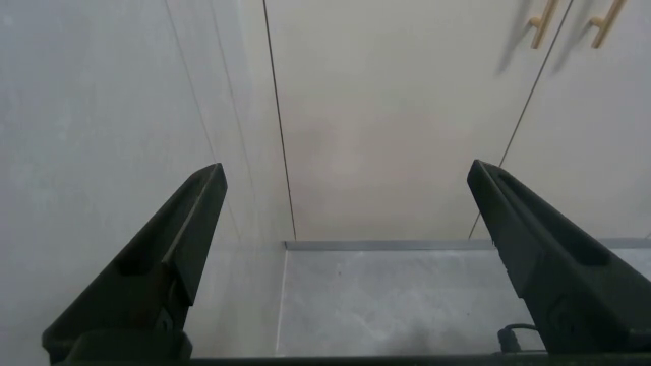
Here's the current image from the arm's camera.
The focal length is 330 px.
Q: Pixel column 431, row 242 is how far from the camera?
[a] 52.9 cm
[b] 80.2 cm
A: b
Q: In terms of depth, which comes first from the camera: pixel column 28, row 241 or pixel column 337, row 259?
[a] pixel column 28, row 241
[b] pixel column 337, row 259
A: a
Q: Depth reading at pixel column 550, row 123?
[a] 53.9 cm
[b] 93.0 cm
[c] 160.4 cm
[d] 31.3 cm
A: a
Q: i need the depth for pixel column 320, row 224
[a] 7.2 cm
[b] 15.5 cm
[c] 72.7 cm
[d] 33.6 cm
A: c
